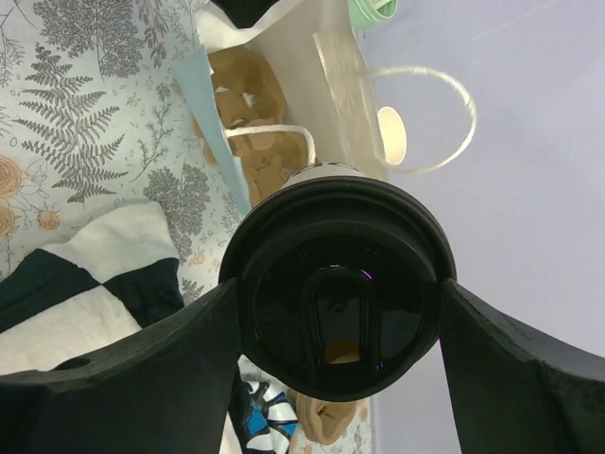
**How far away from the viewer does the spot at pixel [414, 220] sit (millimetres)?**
140 millimetres or so.

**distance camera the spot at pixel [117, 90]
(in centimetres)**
It's roughly 48.1 centimetres from the lens.

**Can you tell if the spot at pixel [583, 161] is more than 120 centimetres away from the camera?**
no

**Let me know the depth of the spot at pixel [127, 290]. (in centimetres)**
Maybe 36.8 centimetres.

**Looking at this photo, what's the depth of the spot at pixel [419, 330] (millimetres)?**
Maybe 138 millimetres.

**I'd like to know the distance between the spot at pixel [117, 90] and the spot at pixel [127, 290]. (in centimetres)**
24.4 centimetres or so.

